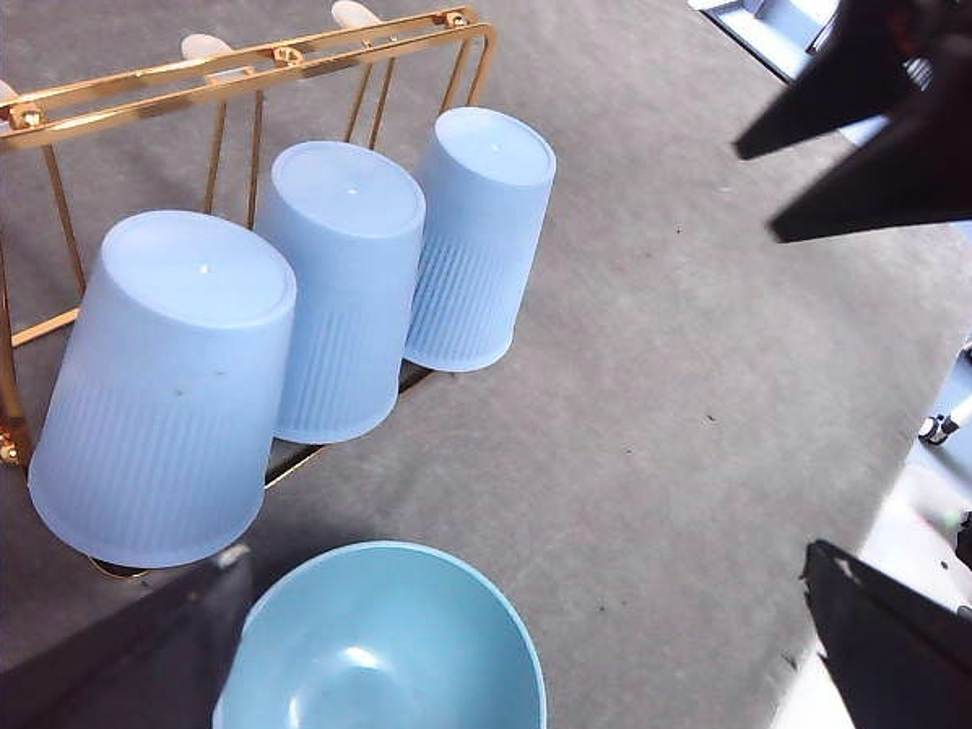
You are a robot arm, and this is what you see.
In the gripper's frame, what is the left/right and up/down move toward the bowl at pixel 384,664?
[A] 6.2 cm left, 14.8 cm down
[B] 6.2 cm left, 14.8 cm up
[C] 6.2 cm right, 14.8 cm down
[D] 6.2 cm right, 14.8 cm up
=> [A]
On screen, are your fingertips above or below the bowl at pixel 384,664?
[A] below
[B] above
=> [B]
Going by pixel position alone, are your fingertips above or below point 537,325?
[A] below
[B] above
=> [A]
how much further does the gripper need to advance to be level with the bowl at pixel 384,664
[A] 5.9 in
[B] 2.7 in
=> [A]
